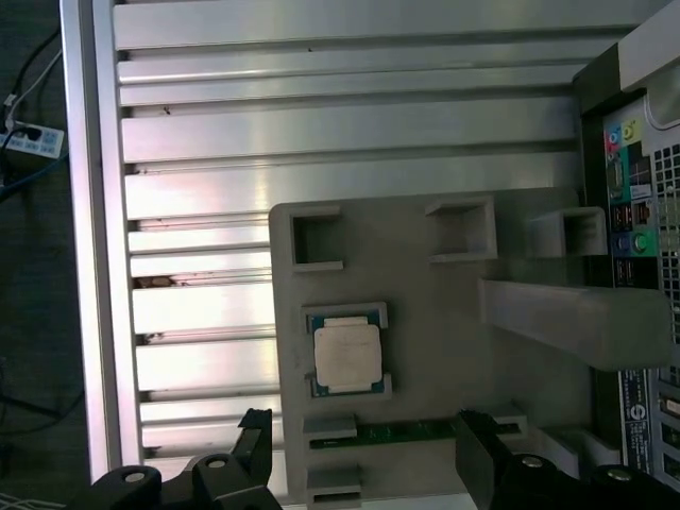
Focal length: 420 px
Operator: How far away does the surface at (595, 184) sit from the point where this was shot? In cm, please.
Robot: Approximately 28.1 cm.
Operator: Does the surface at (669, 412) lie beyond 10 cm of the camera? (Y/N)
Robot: Y.
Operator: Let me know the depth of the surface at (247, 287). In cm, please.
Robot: Approximately 29.2 cm.
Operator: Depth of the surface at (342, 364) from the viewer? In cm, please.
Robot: Approximately 27.3 cm.
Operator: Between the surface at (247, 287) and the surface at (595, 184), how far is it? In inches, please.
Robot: Approximately 9.7 in.
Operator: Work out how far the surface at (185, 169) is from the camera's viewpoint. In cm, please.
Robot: Approximately 29.3 cm.
